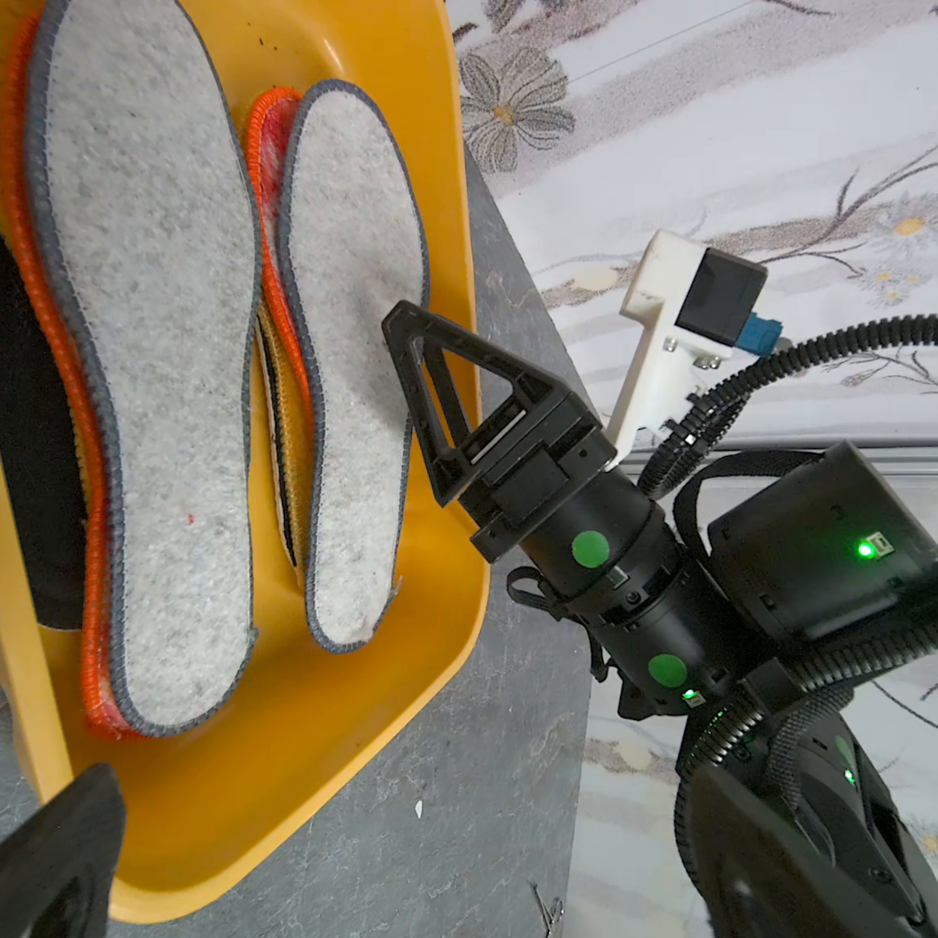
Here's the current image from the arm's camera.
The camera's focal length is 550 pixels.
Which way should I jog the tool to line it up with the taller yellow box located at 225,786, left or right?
left
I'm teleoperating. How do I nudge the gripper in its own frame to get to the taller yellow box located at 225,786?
left 0.073 m / down 0.109 m / forward 0.081 m
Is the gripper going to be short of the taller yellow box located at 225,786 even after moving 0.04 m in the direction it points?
yes
